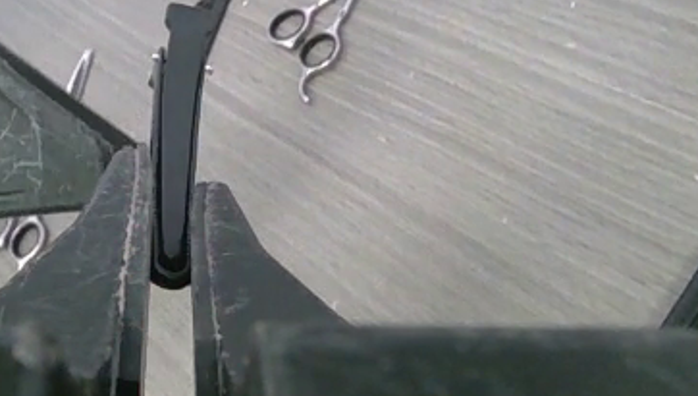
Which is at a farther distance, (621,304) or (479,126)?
(479,126)

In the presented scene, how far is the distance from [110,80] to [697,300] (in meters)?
0.35

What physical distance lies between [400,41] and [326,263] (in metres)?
0.13

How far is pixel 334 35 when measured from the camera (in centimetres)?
46.7

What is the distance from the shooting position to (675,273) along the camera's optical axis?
361 millimetres

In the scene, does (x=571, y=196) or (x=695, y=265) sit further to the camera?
(x=571, y=196)

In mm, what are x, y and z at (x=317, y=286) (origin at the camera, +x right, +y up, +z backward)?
(-17, -41, -407)

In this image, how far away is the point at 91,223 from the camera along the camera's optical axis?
109 mm

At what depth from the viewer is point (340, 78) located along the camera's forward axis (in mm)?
458

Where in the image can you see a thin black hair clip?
[203, 24]

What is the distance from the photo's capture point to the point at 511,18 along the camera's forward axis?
439 mm

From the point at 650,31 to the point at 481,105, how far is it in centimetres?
8.3

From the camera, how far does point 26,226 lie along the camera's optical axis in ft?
1.57

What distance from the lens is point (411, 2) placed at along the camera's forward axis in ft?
1.53

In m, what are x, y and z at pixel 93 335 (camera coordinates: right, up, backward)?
(-0.024, -0.013, -0.077)

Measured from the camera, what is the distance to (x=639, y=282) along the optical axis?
36.3 centimetres

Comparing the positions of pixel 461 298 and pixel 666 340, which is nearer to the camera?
pixel 666 340

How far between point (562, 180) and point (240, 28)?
0.21 meters
